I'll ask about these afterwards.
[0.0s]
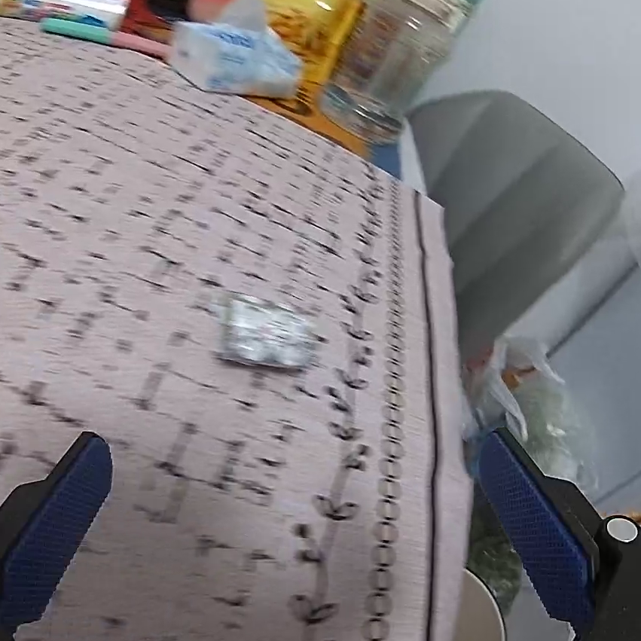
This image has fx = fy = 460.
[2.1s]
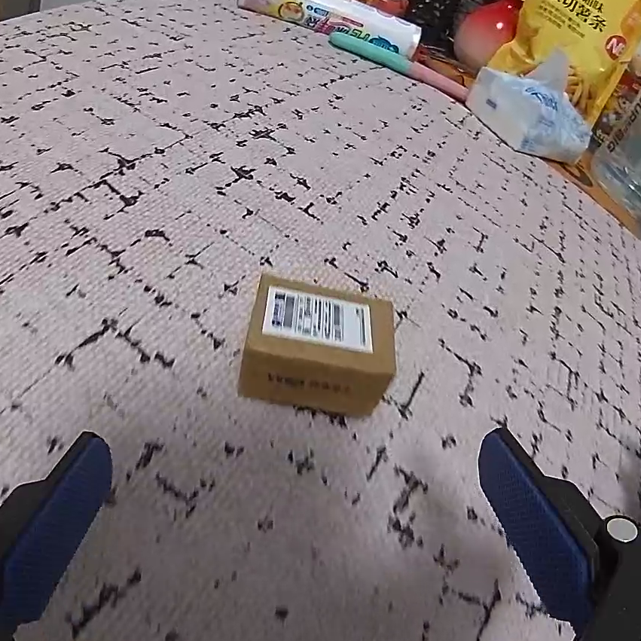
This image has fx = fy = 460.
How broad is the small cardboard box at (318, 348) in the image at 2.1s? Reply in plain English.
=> The true width of the small cardboard box at (318, 348) in the image at 2.1s is 46 millimeters.
